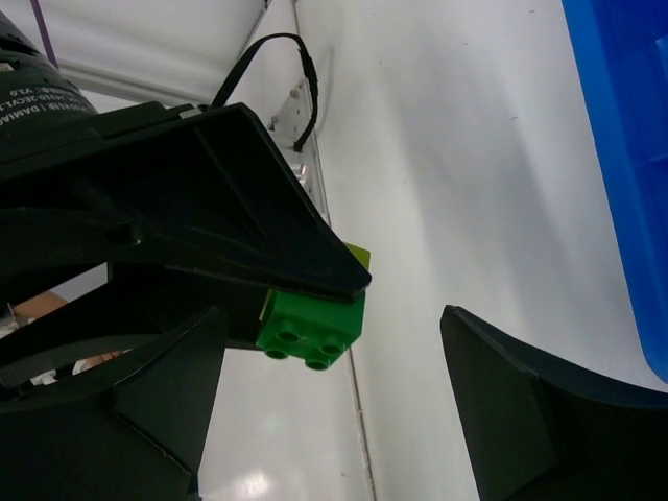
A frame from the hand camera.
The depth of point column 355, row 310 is 14.4 centimetres.
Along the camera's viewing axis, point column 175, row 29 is 73.6 centimetres out.
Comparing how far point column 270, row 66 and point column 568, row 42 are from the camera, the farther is point column 270, row 66.
